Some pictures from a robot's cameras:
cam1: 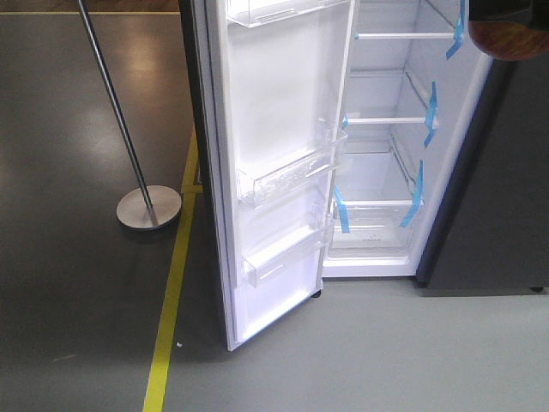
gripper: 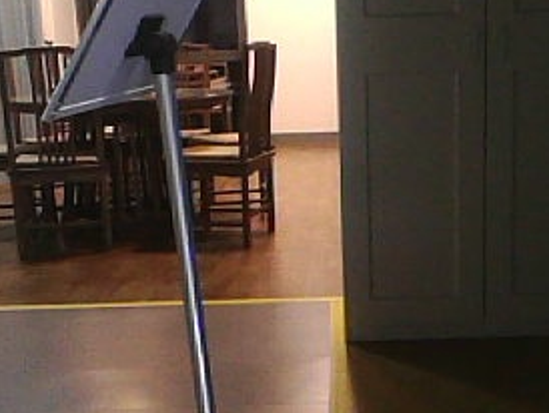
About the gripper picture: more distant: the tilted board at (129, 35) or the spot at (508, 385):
spot at (508, 385)
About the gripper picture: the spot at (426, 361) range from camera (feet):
10.8
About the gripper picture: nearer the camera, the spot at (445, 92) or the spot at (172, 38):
spot at (172, 38)
